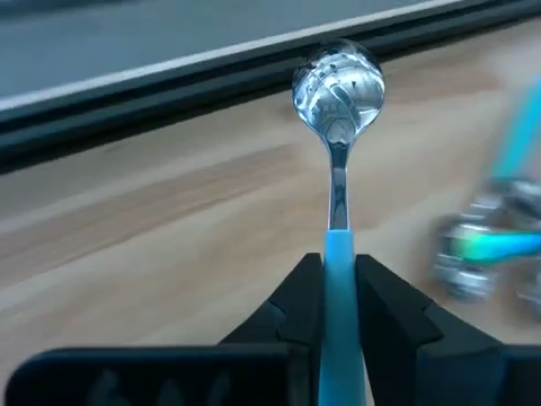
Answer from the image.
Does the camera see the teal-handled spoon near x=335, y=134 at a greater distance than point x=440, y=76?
No
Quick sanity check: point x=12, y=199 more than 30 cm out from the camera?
No
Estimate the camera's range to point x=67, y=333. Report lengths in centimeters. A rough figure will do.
16 cm
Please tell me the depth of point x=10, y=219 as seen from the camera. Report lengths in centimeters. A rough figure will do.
18 cm
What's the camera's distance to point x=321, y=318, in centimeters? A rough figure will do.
9 cm
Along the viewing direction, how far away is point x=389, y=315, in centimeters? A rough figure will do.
7 cm
